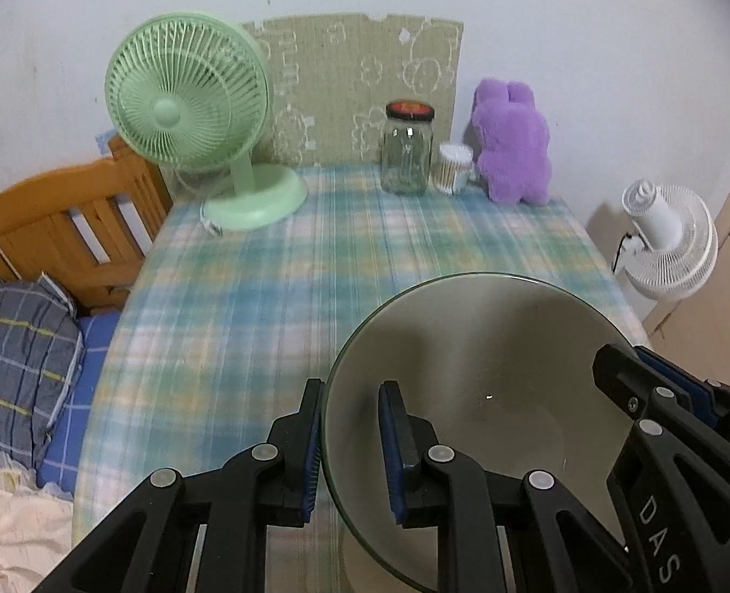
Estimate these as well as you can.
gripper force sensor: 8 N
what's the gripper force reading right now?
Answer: The gripper force sensor reads 8 N.
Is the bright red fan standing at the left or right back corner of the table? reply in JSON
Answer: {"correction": "the fan on the table is pale green, not red", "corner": "back left"}
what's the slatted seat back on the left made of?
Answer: Wood, by the look of it
Identify the one closer to the camera: the spot at pixel [101, 466] or the spot at pixel [445, 478].
Answer: spot at pixel [445, 478]
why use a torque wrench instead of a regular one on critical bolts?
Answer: It lets you tighten the bolt to a specified torque, so it's neither too loose nor overtightened.
Which is nearest the camera out of the spot at pixel [525, 149] and the grey bowl at [487, 401]?
Answer: grey bowl at [487, 401]
Distance of the spot at pixel [444, 470] from camera < 100 mm?
Answer: yes
I'm trying to figure out how much farther back the spot at pixel [180, 97] is than the spot at pixel [306, 494]. Any idea? Measure in mm. A rough figure will do. Leave out the unit.
Answer: 192
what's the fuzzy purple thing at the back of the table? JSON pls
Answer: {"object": "plush toy"}
